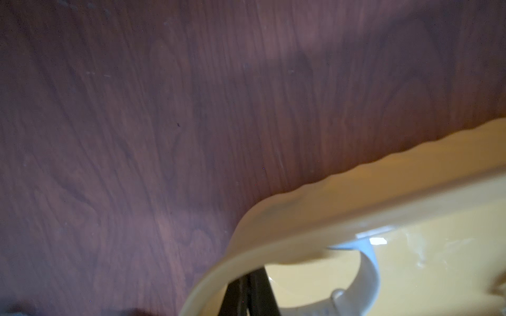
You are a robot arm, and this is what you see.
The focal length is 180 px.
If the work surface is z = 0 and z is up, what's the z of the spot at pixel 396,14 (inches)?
~0.0 inches.
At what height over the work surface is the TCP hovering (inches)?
~1.0 inches.
